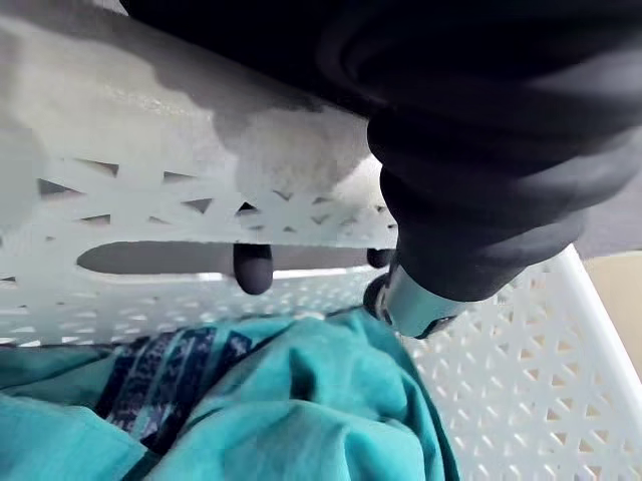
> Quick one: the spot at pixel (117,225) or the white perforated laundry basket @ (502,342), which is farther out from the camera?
the white perforated laundry basket @ (502,342)
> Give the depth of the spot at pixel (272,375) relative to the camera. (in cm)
13.9 centimetres
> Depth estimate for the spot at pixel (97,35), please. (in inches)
1.8 inches
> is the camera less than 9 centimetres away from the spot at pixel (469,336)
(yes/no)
no
